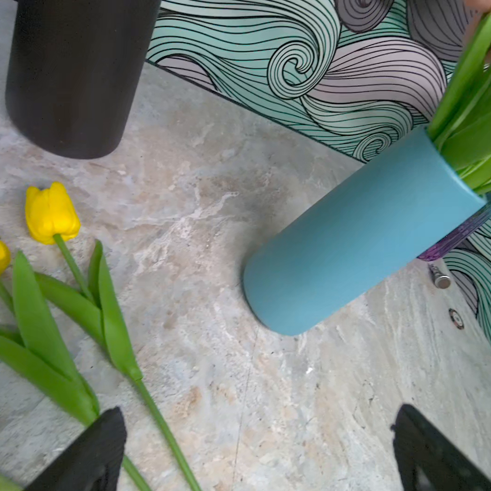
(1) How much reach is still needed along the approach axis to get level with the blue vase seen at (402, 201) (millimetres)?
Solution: 150 mm
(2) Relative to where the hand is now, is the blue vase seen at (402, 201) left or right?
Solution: Right
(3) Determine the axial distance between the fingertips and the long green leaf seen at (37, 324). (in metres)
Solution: 0.094 m
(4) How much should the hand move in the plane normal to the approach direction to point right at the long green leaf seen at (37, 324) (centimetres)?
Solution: Left: 14.3 cm, down: 4.9 cm
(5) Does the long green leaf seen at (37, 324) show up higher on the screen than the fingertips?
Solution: Yes
